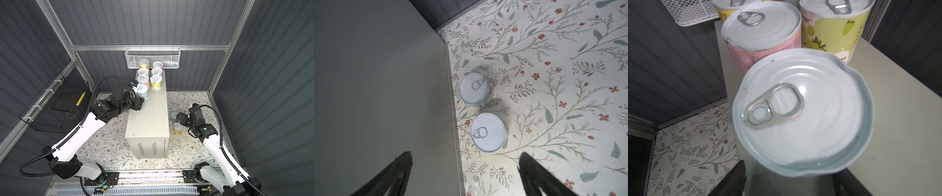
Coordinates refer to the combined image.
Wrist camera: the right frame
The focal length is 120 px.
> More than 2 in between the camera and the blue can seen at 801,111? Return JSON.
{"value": true}
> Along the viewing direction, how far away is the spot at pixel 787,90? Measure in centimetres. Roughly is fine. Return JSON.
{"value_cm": 8}
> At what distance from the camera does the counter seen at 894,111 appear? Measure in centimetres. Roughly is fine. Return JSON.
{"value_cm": 12}
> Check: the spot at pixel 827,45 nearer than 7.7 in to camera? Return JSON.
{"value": true}
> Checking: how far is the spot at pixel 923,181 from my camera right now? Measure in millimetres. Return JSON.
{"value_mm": 89}
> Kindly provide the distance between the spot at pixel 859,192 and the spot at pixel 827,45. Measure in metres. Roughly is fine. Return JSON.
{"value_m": 0.12}
